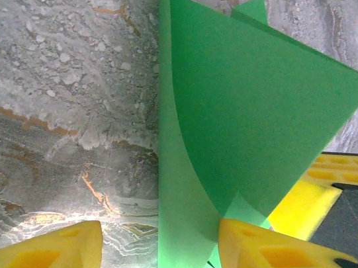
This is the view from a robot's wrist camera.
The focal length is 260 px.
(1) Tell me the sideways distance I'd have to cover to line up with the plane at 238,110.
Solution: Right by 2.7cm.
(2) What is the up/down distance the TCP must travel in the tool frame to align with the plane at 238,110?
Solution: Up by 4.2cm.
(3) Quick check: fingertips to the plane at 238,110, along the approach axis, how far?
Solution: About 1.6cm.
